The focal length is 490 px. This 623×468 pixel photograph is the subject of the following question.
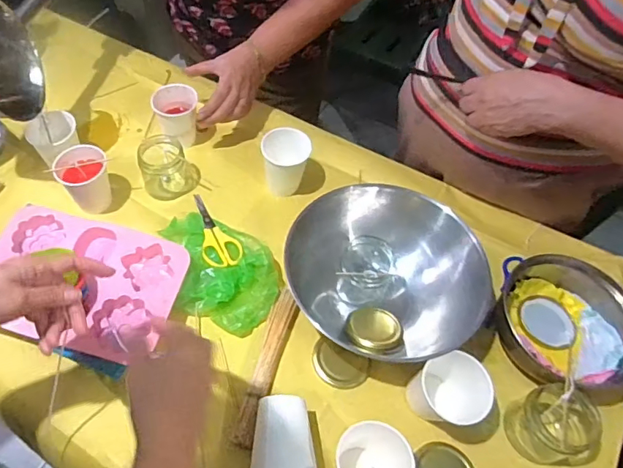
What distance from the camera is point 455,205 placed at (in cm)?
76.2

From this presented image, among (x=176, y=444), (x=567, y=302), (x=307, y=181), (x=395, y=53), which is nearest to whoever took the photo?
(x=176, y=444)

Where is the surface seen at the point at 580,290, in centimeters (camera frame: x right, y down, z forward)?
(33.0, 6.8, 66.9)

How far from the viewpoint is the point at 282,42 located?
748 mm

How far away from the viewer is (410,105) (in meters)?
0.78

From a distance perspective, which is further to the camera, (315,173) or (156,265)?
(315,173)

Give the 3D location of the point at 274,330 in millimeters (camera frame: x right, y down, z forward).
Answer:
(-49, 119, 617)

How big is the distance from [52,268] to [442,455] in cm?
45.6

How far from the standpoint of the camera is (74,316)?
1.447 feet

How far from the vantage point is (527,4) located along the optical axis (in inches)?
22.17

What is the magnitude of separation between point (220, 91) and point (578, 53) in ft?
1.46

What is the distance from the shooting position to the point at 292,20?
2.403ft

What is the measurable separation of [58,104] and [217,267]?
0.44 metres

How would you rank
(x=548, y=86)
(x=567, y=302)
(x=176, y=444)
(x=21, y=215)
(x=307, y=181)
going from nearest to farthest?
(x=176, y=444)
(x=548, y=86)
(x=21, y=215)
(x=567, y=302)
(x=307, y=181)

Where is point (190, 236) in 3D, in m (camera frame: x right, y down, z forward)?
(-0.173, 0.004, 0.678)

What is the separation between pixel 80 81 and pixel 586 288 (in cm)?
83.7

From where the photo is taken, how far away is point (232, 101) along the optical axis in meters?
0.73

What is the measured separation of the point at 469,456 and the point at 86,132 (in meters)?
0.72

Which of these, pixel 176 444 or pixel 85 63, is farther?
pixel 85 63

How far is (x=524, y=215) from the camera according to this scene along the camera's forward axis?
76.7cm

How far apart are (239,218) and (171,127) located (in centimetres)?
17.9

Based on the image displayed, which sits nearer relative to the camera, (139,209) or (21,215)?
(21,215)

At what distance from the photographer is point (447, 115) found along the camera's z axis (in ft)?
2.26
